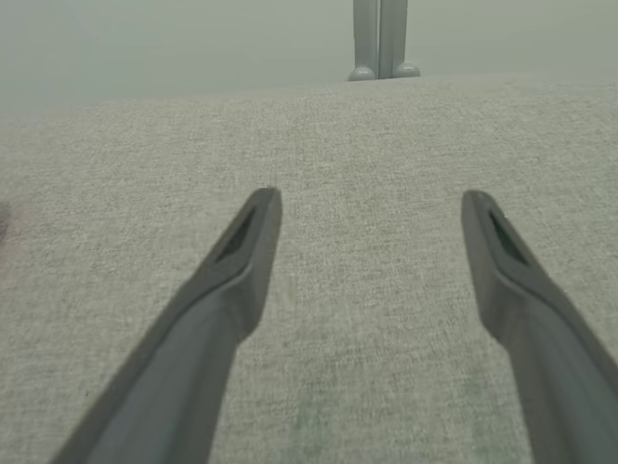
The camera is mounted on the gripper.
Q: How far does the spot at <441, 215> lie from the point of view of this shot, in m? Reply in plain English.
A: The spot at <441, 215> is at a depth of 0.191 metres.
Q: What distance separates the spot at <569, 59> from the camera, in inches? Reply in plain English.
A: The spot at <569, 59> has a depth from the camera of 25.1 inches.
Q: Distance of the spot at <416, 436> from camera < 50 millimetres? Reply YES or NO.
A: NO
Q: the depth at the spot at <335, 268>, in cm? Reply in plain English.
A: Along the camera's viewing axis, the spot at <335, 268> is 17.5 centimetres out.
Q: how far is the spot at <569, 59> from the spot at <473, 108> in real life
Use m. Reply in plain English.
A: In the real scene, the spot at <473, 108> and the spot at <569, 59> are separated by 0.512 metres, point to point.
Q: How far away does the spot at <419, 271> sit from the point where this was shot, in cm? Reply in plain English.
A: From the viewpoint of this photo, the spot at <419, 271> is 17.0 centimetres away.
